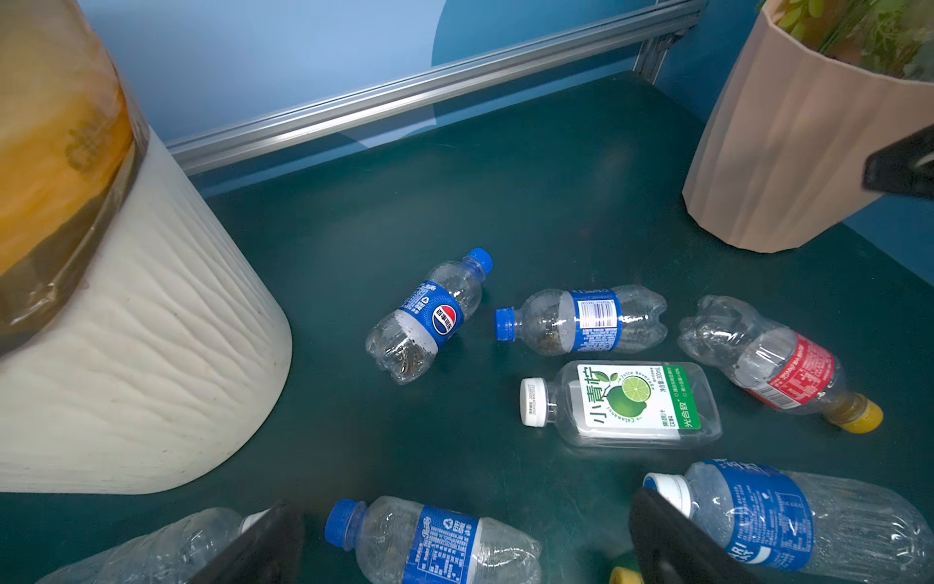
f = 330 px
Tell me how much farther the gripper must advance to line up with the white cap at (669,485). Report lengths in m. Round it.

In the pointing direction, the distance still to close between the jaws and the white cap at (669,485) is 0.10 m.

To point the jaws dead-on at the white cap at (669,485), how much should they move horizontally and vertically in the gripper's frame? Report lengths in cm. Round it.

The alignment correction needed for the white cap at (669,485) in the tool frame is 15 cm to the right and 12 cm down.

